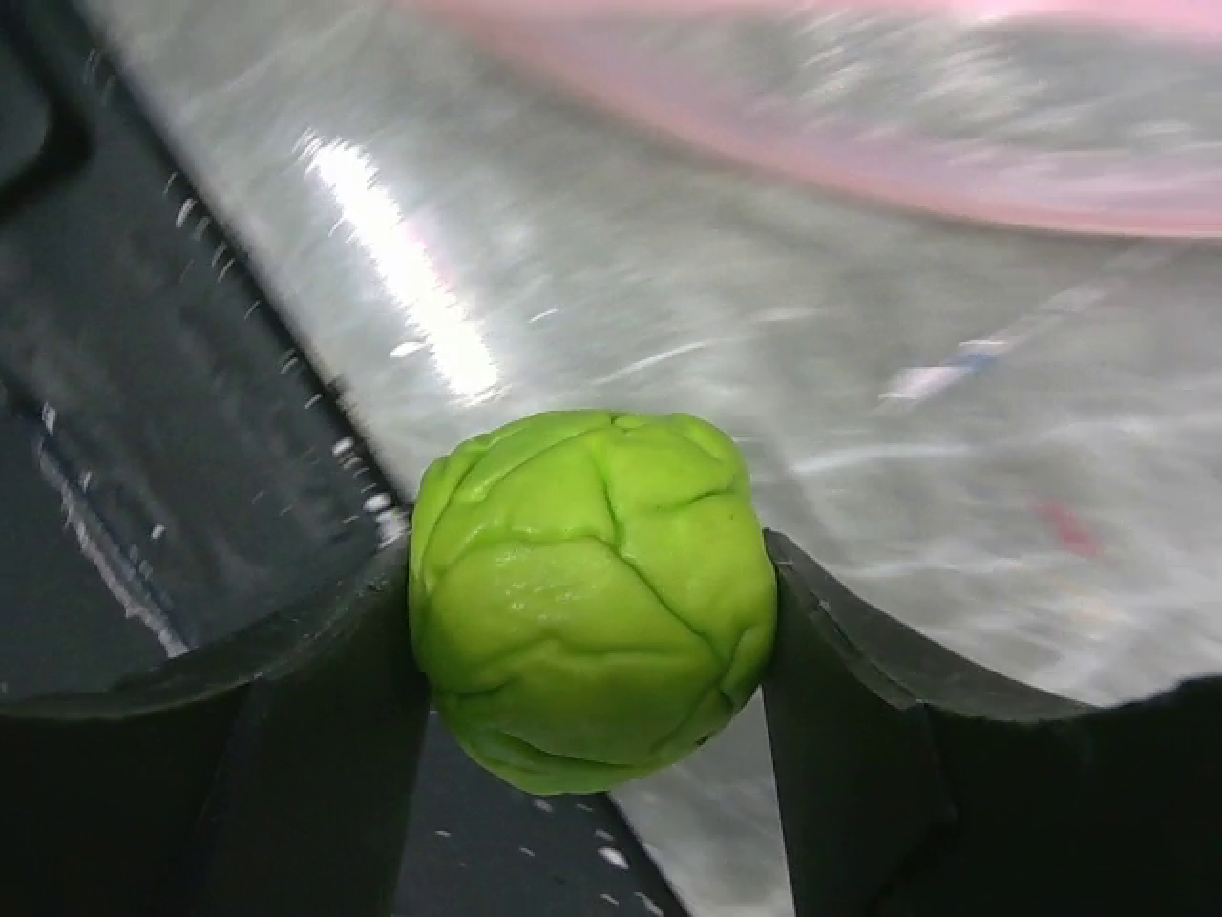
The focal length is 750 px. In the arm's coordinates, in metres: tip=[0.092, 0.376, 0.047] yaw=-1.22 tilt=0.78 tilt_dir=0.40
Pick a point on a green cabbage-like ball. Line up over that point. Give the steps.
Green cabbage-like ball: pixel (594, 598)
Going straight down, the gripper lands at: (599, 547)
Error right in the picture ≈ 0.004 m
Error up in the picture ≈ 0.002 m
Picture right, in the arm's axes = (cos(yaw), sin(yaw)) = (cos(-1.22), sin(-1.22)) = (0.344, -0.939)
Picture up, in the arm's axes = (-sin(yaw), cos(yaw)) = (0.939, 0.344)
Move = error right * picture right + error up * picture up = 0.004 * (0.344, -0.939) + 0.002 * (0.939, 0.344) = (0.003, -0.003) m
Goal = tip + move = (0.092, 0.376) + (0.003, -0.003) = (0.095, 0.373) m
Length of the move = sqrt(0.003^2 + (-0.003)^2) = 0.004 m
Lined up before moving (within 0.02 m)? 0.004 < 0.02, so yes
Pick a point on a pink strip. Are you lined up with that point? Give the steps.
Pink strip: pixel (917, 134)
Going straight down, the gripper lands at: (599, 547)
Error right in the picture ≈ 0.070 m
Error up in the picture ≈ 0.088 m
Picture right, in the arm's axes = (cos(yaw), sin(yaw)) = (cos(-1.22), sin(-1.22)) = (0.344, -0.939)
Picture up, in the arm's axes = (-sin(yaw), cos(yaw)) = (0.939, 0.344)
Move = error right * picture right + error up * picture up = 0.070 * (0.344, -0.939) + 0.088 * (0.939, 0.344) = (0.107, -0.035) m
Goal = tip + move = (0.092, 0.376) + (0.107, -0.035) = (0.199, 0.341) m
Length of the move = sqrt(0.107^2 + (-0.035)^2) = 0.113 m
Lined up (within 0.02 m)? 0.113 >= 0.02, so no
